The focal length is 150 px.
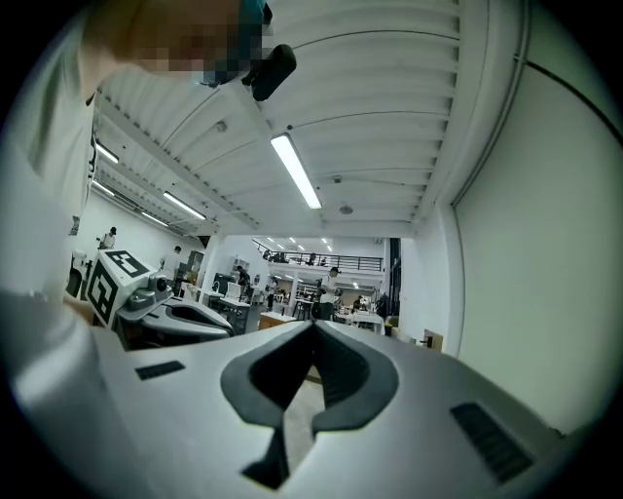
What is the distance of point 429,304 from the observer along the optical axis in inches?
69.43

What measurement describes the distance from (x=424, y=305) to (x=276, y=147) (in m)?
2.925

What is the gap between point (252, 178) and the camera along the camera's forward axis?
7.592ft

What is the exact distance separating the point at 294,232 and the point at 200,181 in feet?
7.892

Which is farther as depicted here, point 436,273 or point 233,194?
point 233,194

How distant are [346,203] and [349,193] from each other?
0.920 feet

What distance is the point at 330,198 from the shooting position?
254.5cm

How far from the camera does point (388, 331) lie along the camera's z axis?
3.176m

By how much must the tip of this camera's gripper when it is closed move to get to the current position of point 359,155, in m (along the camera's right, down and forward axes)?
(0.563, -1.221, 1.504)

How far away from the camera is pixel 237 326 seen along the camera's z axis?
3.255 meters

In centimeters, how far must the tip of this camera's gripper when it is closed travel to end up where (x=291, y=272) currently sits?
525.6

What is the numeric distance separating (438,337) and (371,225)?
236.0 cm

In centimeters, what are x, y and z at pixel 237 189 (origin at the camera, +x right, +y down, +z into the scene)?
(-155.5, -119.7, 262.8)

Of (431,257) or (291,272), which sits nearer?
(431,257)

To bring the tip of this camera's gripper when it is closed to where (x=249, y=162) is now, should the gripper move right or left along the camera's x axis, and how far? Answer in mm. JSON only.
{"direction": "left", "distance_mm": 981}

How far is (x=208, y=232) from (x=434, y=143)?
5.967 m

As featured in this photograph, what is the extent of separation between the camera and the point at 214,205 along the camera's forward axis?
3.264 meters

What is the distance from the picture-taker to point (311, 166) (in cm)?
190.2

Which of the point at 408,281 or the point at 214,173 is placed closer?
the point at 214,173

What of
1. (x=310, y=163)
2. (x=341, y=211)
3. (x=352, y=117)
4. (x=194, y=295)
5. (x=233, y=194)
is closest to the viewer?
(x=352, y=117)

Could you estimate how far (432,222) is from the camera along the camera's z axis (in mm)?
1858

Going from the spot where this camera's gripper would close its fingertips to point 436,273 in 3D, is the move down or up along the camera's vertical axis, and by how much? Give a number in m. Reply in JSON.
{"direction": "down", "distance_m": 0.274}

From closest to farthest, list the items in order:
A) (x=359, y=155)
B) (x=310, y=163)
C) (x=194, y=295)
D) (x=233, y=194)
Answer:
1. (x=359, y=155)
2. (x=310, y=163)
3. (x=233, y=194)
4. (x=194, y=295)

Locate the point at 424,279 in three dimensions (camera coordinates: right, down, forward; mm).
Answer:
(1821, 493, 2089)

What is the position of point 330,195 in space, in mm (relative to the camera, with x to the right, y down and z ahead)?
(271, -941, 2469)

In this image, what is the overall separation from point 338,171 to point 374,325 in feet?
9.755

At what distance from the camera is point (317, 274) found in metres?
5.069
